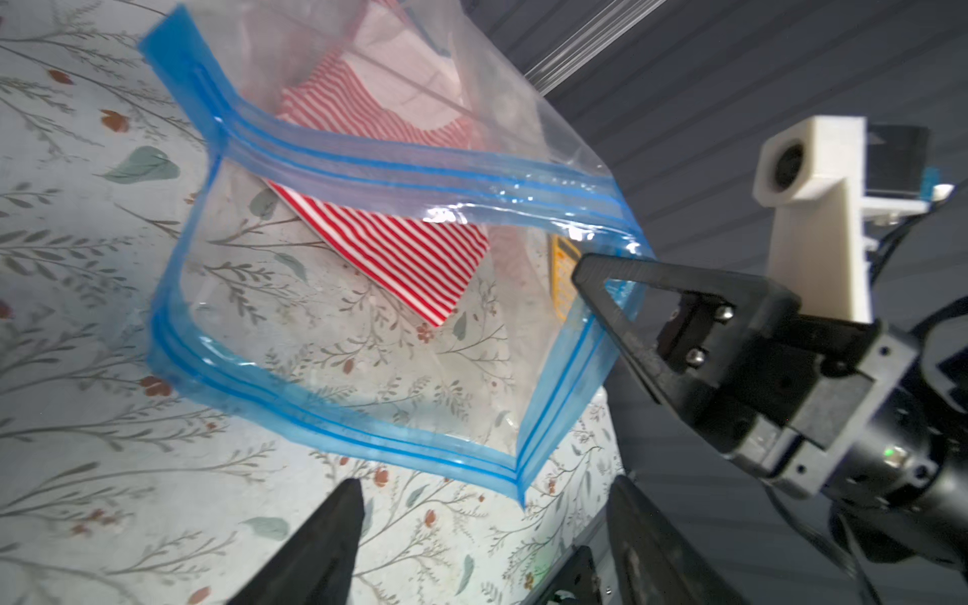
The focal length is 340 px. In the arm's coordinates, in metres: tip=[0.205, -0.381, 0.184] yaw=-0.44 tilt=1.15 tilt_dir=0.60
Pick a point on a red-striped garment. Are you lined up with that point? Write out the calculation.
Red-striped garment: at (421, 259)
Where the gripper would land if it went straight down: (267, 483)
Error right in the picture ≈ 0.070 m
Error up in the picture ≈ 0.161 m
Picture right, in the arm's axes = (cos(yaw), sin(yaw)) = (cos(-0.44), sin(-0.44)) = (0.905, -0.426)
Picture up, in the arm's axes = (-sin(yaw), cos(yaw)) = (0.426, 0.905)
Move = error right · picture right + error up · picture up = 0.070 · (0.905, -0.426) + 0.161 · (0.426, 0.905) = (0.132, 0.116) m
Goal = tip + move = (0.205, -0.381) + (0.132, 0.116) = (0.337, -0.265) m
Length of the move = √(0.132² + 0.116²) = 0.176 m
Lined up (within 0.02 m)? 0.176 ≥ 0.02, so no
